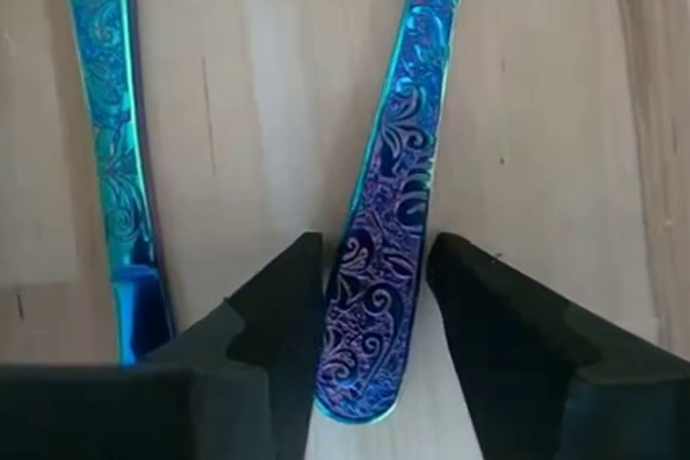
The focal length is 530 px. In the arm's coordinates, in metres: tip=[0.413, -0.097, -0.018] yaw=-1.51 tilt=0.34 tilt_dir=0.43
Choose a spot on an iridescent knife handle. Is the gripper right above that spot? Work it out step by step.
Iridescent knife handle: at (396, 187)
Going straight down, the gripper lands at: (385, 258)
Gap right in the picture ≈ 0.003 m
Gap up in the picture ≈ 0.015 m
Picture right, in the arm's axes = (cos(yaw), sin(yaw)) = (cos(-1.51), sin(-1.51)) = (0.061, -0.998)
Picture up, in the arm's axes = (-sin(yaw), cos(yaw)) = (0.998, 0.061)
Move = gap right × picture right + gap up × picture up = 0.003 × (0.061, -0.998) + 0.015 × (0.998, 0.061) = (0.015, -0.002) m
Target = tip + move = (0.413, -0.097) + (0.015, -0.002) = (0.428, -0.099) m
Length of the move = √(0.015² + (-0.002)²) = 0.015 m
Lined up (within 0.02 m)? 0.015 < 0.02, so yes
